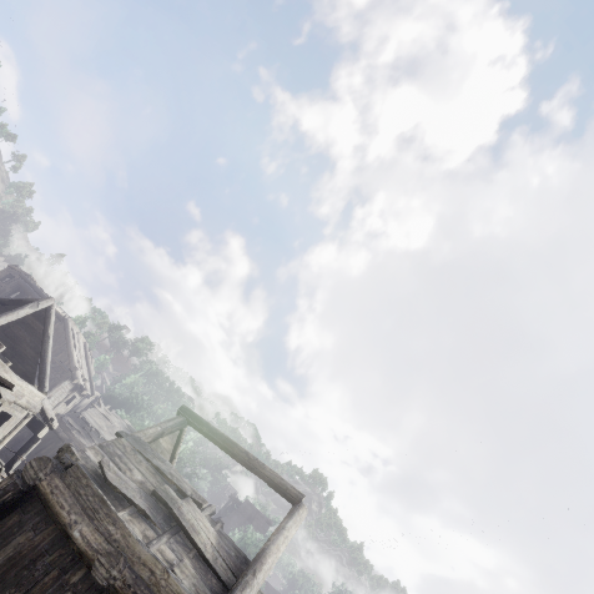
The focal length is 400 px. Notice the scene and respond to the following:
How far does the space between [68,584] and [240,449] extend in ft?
19.9

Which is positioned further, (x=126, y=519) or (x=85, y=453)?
(x=85, y=453)

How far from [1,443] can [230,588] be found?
1446 centimetres

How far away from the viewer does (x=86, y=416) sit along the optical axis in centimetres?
3222

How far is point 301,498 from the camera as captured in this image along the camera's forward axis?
1241 cm

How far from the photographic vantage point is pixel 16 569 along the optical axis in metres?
7.75

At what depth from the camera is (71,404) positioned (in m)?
38.0

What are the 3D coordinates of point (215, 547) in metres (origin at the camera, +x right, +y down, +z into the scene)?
(-1.79, 5.50, 9.26)

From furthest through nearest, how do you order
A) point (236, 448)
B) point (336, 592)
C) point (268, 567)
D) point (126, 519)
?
point (336, 592), point (236, 448), point (268, 567), point (126, 519)

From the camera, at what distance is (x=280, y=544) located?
33.4 ft

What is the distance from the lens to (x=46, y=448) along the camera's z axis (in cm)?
2946

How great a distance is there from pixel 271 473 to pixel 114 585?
5.78m

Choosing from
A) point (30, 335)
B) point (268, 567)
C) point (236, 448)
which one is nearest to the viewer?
point (268, 567)

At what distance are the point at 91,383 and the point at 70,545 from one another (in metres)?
35.0

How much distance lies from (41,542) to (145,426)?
1417 inches

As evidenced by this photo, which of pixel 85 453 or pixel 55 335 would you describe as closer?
pixel 85 453

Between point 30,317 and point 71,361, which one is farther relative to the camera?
point 71,361

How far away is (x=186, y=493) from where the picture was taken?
400 inches

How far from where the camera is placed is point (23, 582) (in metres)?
7.60

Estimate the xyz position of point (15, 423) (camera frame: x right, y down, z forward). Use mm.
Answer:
(-12084, 5381, 17991)

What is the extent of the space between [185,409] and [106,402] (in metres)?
40.8

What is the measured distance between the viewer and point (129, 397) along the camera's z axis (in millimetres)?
50441

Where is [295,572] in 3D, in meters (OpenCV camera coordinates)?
(-0.21, 47.18, 71.99)
